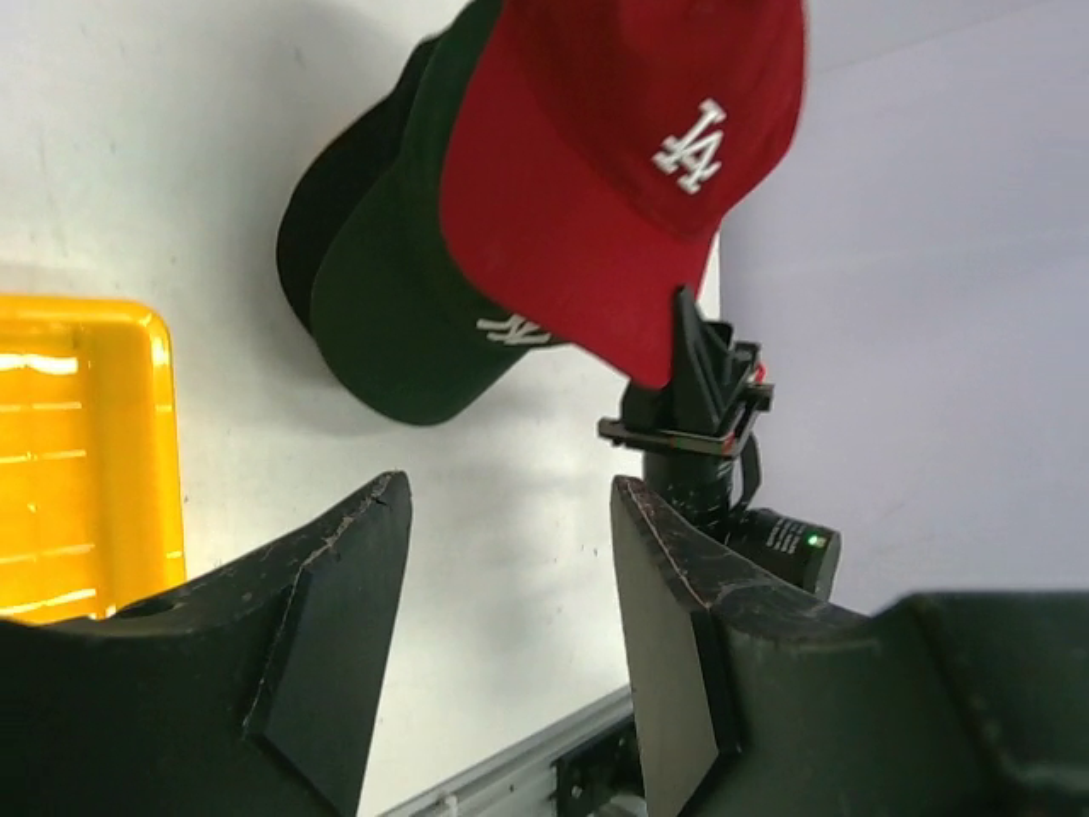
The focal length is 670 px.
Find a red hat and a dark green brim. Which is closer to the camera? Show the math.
Red hat: at (621, 119), depth ≈ 28.4 cm
Dark green brim: at (417, 365), depth ≈ 38.2 cm
Comparison: 28.4 < 38.2
Closer to the camera: red hat
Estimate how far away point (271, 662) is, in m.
0.073
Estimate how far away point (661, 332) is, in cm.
34.3
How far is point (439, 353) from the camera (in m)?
0.378
